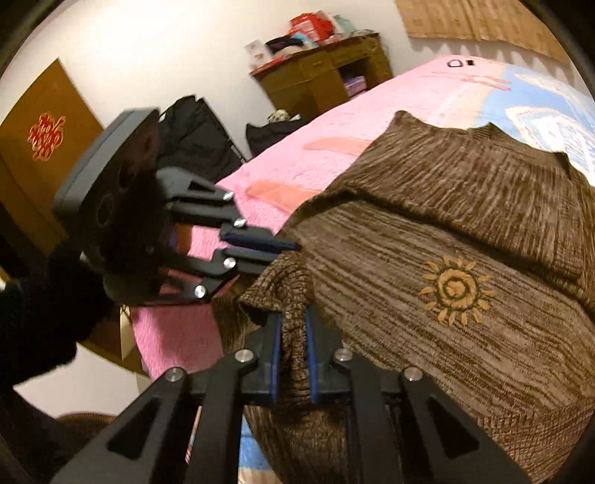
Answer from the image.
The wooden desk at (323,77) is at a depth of 119.9 cm.
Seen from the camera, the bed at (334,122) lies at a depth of 34.2 cm.
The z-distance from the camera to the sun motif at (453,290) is 11.3 cm.
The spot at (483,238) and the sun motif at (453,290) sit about 4.8 cm from each other.
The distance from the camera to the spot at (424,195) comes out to 16.3 cm.
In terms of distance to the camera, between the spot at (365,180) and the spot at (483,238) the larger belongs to the spot at (365,180).
